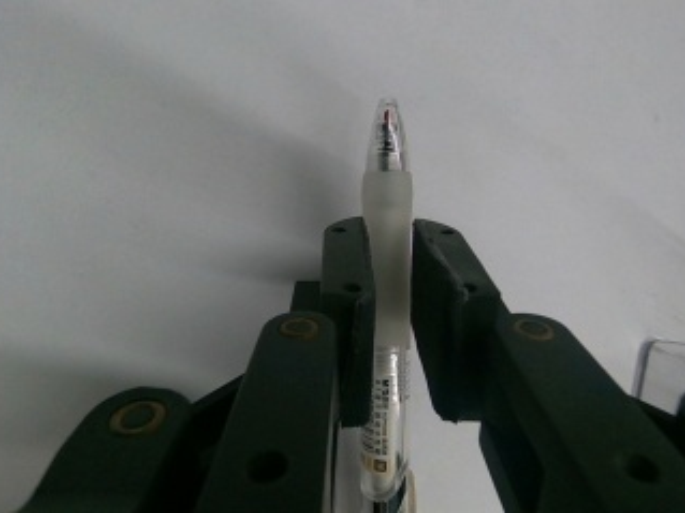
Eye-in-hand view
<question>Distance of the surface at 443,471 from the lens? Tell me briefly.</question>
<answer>The surface at 443,471 has a depth from the camera of 0.138m.</answer>
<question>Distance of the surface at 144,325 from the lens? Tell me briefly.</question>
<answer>The surface at 144,325 has a depth from the camera of 0.103m.</answer>
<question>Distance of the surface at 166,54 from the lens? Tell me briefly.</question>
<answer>The surface at 166,54 has a depth from the camera of 0.105m.</answer>
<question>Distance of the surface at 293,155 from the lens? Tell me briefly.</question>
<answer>The surface at 293,155 has a depth from the camera of 0.119m.</answer>
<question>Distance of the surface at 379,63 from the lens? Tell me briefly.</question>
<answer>The surface at 379,63 has a depth from the camera of 0.130m.</answer>
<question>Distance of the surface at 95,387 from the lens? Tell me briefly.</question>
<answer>The surface at 95,387 has a depth from the camera of 0.098m.</answer>
